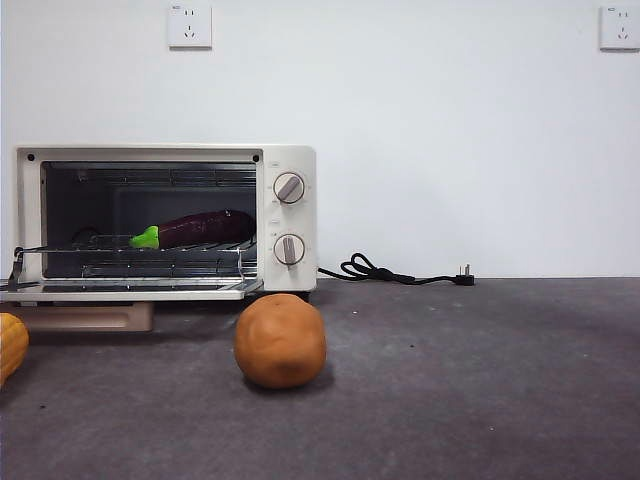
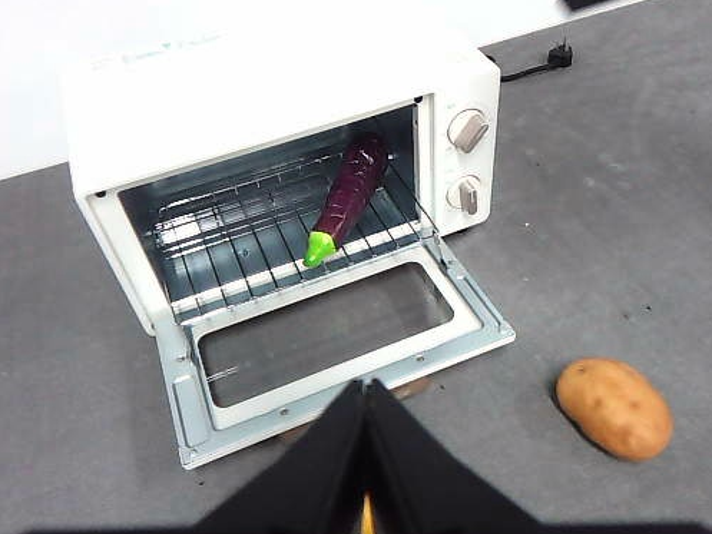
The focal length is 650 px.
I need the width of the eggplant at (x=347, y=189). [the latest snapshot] ~3.7 cm
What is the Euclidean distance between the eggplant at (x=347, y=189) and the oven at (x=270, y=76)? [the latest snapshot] ~12.2 cm
